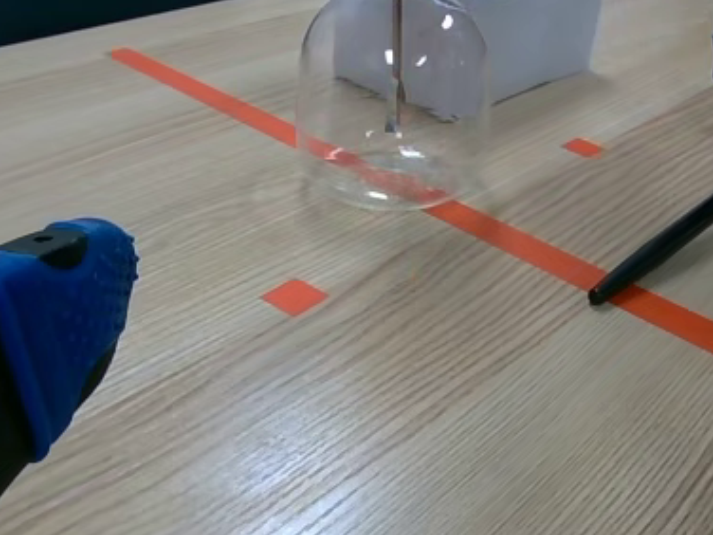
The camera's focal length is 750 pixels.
Input: When you look at this picture and think about how far things are from the camera, which would you say is nearer, the point at (696, 513) or the point at (516, 160)?
Output: The point at (696, 513)
Input: When you look at this picture and think about how far things are from the camera, which would you say is nearer, the point at (190, 166) or the point at (141, 234)?
Output: The point at (141, 234)
Input: When you look at this picture and think about how far things are from the camera, which would you say is nearer, the point at (662, 357) or the point at (101, 509)?
Output: The point at (101, 509)
Input: From the point at (101, 509), how far is the point at (696, 513)?
Output: ~17.4 cm
Input: Tell me how far into the scene the point at (330, 228) sits, measured from the camera.
Output: ~34.8 cm
Input: In the actual world, the point at (190, 166) is how far from the point at (141, 234)?
Output: ~7.2 cm
